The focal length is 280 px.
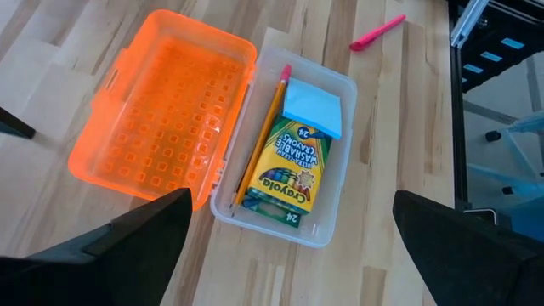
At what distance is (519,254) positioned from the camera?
0.198 ft

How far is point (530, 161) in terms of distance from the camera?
1.609 meters

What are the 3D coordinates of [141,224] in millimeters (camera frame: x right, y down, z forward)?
(-35, 18, 73)

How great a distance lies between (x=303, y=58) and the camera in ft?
1.305

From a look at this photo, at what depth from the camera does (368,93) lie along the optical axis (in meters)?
0.406

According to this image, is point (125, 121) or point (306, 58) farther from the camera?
point (306, 58)

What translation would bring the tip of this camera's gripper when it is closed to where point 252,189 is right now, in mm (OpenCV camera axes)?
(-32, 17, 181)

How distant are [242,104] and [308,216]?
6.19 inches

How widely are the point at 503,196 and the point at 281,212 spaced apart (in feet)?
5.781

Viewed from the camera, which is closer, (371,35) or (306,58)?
(306,58)

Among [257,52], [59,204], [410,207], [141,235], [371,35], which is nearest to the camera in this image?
[141,235]

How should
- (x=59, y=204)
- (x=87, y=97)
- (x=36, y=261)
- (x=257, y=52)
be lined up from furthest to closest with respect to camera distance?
(x=257, y=52)
(x=87, y=97)
(x=59, y=204)
(x=36, y=261)

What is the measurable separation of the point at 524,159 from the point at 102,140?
1979 mm

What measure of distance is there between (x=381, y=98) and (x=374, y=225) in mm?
189

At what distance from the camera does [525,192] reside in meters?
1.458

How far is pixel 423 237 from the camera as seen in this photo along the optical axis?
0.090 meters

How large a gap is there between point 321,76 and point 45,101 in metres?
0.321

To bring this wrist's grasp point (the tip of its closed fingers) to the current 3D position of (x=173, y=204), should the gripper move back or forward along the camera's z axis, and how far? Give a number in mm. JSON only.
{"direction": "back", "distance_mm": 20}

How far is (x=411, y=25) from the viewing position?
0.476 m

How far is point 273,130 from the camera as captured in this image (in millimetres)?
312

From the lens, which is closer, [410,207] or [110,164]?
[410,207]

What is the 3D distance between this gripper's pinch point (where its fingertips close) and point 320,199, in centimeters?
21.7

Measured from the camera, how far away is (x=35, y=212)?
26.3 cm

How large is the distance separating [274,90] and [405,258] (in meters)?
0.271

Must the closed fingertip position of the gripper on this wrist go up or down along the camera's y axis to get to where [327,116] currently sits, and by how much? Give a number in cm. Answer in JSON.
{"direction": "up", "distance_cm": 6.6}

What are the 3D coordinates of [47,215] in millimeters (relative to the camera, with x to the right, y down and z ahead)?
(-220, 58, 265)

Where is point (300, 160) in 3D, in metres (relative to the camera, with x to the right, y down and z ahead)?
(0.030, 0.005, 0.312)
